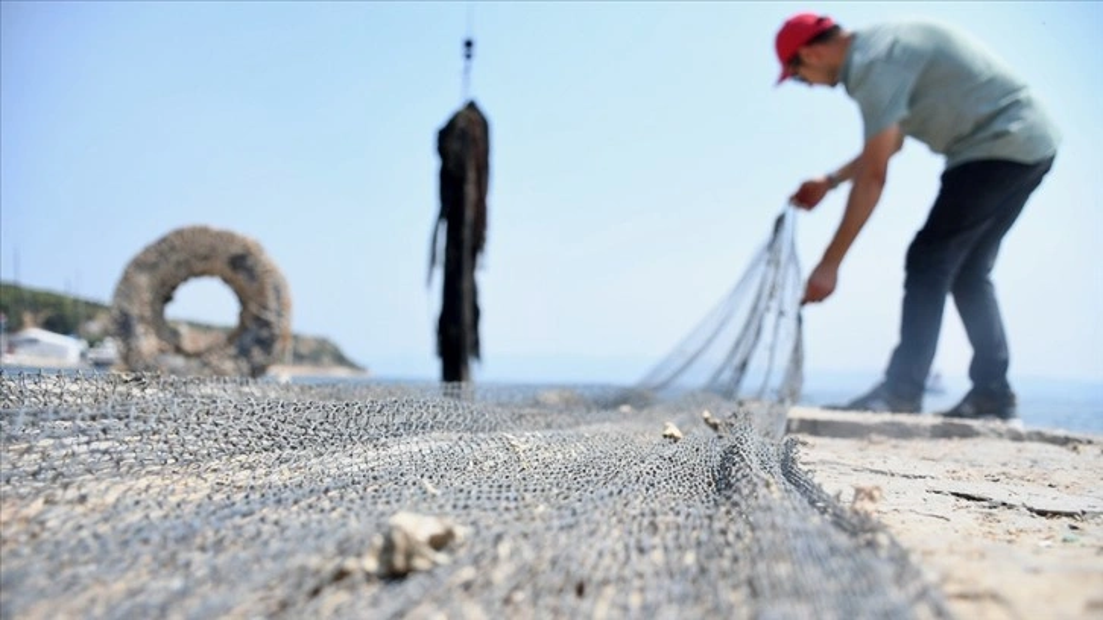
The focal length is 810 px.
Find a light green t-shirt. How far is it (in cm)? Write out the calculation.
Location: (945, 94)
Edge pixels: (848, 50), (1056, 145)
Size in pixels = sqrt((1056 - 848)^2 + (145 - 50)^2) = 229 px
Physical size: about 65.6 cm
Depth = focal length * physical size / size in pixels = 810 * 65.6 / 229 = 232.0 cm
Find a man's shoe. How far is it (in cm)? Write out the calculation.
Location: (880, 403)
Edge pixels: (825, 408), (921, 401)
Size in pixels = sqrt((921 - 825)^2 + (408 - 401)^2) = 96 px
Physical size: about 32.9 cm
Depth = focal length * physical size / size in pixels = 810 * 32.9 / 96 = 277.6 cm
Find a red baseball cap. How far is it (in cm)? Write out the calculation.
Location: (798, 37)
Edge pixels: (778, 82), (816, 15)
Size in pixels = sqrt((816 - 778)^2 + (82 - 15)^2) = 77 px
Physical size: about 22.0 cm
Depth = focal length * physical size / size in pixels = 810 * 22.0 / 77 = 231.4 cm
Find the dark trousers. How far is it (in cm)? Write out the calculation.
Location: (962, 271)
Edge pixels: (919, 395), (992, 161)
Size in pixels = sqrt((992 - 919)^2 + (395 - 161)^2) = 245 px
Physical size: about 78.6 cm
Depth = focal length * physical size / size in pixels = 810 * 78.6 / 245 = 259.9 cm
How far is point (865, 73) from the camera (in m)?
2.129
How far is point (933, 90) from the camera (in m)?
2.324
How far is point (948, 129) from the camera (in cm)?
240.6
